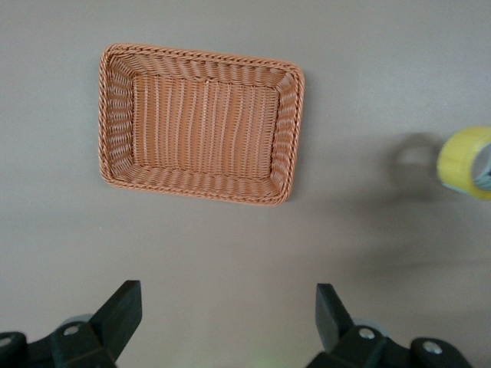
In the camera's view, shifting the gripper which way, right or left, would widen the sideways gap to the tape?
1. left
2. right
1
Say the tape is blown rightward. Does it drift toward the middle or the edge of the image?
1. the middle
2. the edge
2
